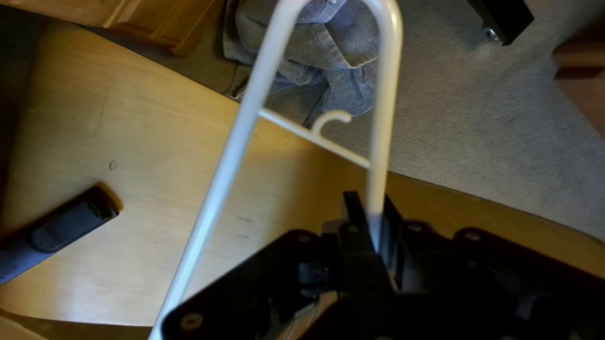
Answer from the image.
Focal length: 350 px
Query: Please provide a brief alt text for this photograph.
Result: Robot gripper with a white hanger above a wooden surface
Query: Can you estimate how far the spot at pixel (x=351, y=230) is from the spot at (x=156, y=245)?
Result: 19.0 inches.
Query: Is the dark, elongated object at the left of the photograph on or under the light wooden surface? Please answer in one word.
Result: On
Query: which is nearer, the spot at pixel (x=131, y=146) or the spot at pixel (x=427, y=34)
Result: The spot at pixel (x=131, y=146).
Query: Which is closer to where the photo was taken from, the spot at (x=156, y=245) or the spot at pixel (x=351, y=230)?
Result: The spot at pixel (x=351, y=230).
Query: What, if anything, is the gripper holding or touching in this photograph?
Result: The gripper is holding a white hanger.
Query: In this picture, how far from the camera is the spot at pixel (x=545, y=13)?
Result: 33.1 inches.
